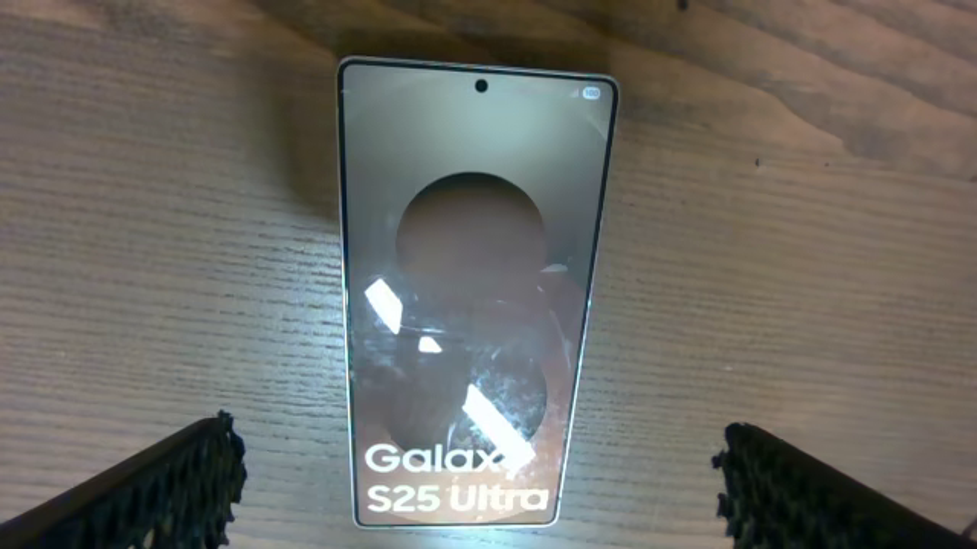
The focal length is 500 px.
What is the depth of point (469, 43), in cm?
14.1
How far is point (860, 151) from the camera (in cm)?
16.4
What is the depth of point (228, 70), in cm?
13.6
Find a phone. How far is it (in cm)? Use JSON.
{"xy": [477, 142], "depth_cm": 13.9}
